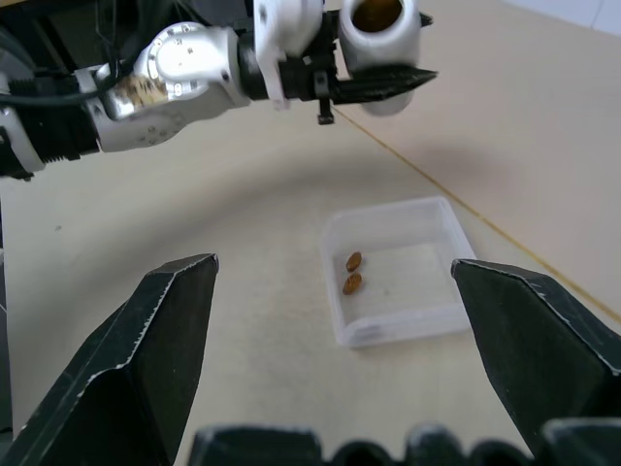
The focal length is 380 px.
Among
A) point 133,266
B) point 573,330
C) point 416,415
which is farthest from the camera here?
point 133,266

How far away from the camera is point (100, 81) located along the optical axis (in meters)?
0.269

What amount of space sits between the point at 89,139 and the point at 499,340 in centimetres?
30.5

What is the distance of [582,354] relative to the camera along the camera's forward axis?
60 mm

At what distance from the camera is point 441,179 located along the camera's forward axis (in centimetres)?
36.8

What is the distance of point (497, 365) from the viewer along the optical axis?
0.083m

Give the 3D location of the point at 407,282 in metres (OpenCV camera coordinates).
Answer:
(0.078, 0.039, 0.298)

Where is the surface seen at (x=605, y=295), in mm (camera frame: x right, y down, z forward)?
(216, 46, 272)

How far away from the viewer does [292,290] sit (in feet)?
0.998

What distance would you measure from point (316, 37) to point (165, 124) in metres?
0.131

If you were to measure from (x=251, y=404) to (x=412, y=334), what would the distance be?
0.393 feet

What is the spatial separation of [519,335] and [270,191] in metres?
0.322

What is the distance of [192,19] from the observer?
27.8 centimetres

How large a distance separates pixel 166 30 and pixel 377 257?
0.231 metres

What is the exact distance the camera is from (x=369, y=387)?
248mm

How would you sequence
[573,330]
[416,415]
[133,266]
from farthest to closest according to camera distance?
[133,266], [416,415], [573,330]

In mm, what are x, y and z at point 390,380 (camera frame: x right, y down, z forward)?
(55, 97, 250)

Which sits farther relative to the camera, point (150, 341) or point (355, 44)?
point (355, 44)

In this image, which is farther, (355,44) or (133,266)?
(133,266)

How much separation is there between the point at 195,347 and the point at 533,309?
0.069m

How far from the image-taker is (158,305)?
67mm

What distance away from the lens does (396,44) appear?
0.781ft

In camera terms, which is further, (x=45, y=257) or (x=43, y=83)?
(x=45, y=257)
